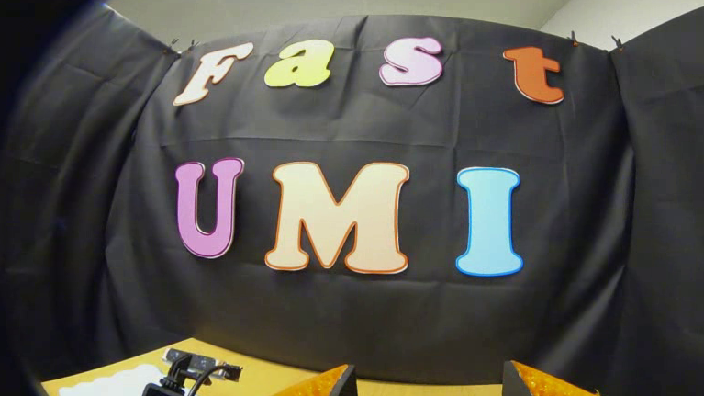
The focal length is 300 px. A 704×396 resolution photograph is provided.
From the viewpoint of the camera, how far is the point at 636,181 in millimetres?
577

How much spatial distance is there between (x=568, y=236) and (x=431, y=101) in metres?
0.58

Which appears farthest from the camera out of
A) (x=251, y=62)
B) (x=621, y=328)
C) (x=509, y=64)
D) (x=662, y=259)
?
(x=251, y=62)

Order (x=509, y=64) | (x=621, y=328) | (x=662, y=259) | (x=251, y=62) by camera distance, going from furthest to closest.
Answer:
1. (x=251, y=62)
2. (x=509, y=64)
3. (x=621, y=328)
4. (x=662, y=259)

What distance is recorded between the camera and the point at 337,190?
779 mm

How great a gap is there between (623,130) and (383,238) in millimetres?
889

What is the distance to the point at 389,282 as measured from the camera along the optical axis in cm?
69.9

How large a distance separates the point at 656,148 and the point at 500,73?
0.56 m

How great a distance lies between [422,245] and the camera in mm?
707

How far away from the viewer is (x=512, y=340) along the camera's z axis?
59.7 centimetres

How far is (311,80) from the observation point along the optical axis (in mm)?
873

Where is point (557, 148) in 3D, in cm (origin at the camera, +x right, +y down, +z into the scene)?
(57.2, -18.7, 68.2)

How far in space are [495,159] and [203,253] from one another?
0.89m

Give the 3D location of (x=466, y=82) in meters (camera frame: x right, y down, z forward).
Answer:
(0.321, -0.416, 0.789)

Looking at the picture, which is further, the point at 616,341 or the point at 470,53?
the point at 470,53

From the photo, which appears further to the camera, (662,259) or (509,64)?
(509,64)

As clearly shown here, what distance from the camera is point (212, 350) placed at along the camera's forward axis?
2.434ft

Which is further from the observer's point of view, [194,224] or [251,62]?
[251,62]

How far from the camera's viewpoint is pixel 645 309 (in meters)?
0.43

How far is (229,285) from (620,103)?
144.2 centimetres

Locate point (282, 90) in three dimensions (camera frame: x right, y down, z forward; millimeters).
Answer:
(-243, -392, 876)

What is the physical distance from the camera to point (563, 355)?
0.56 m

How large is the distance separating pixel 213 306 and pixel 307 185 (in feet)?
1.64
